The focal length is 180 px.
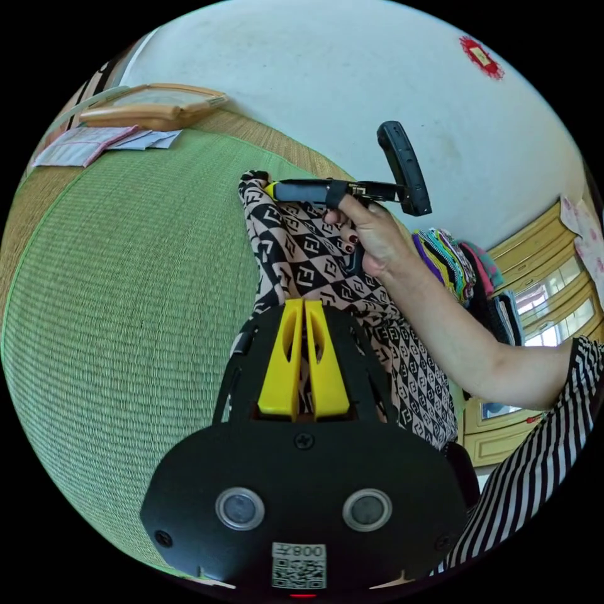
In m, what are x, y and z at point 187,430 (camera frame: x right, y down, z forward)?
(-0.127, 0.130, 0.133)

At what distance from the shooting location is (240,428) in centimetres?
4.9

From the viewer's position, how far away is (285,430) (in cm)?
5.0

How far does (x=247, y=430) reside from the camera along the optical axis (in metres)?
0.049

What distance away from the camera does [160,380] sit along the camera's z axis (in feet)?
0.448

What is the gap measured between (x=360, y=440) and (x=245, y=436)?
1.48 inches

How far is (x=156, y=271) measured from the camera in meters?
0.167

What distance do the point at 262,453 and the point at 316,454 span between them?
0.017 metres

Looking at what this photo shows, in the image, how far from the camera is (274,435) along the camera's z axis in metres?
0.048

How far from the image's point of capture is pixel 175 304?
6.67 inches

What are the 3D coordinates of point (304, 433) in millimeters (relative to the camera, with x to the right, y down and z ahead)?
(-1, 41, 49)

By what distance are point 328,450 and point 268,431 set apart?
0.067 ft

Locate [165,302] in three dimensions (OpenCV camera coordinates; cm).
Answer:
(-16.2, -0.6, 16.4)

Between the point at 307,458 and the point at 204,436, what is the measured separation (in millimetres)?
35

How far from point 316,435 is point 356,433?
0.013m

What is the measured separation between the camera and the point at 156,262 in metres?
0.168

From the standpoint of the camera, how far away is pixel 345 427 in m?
0.051
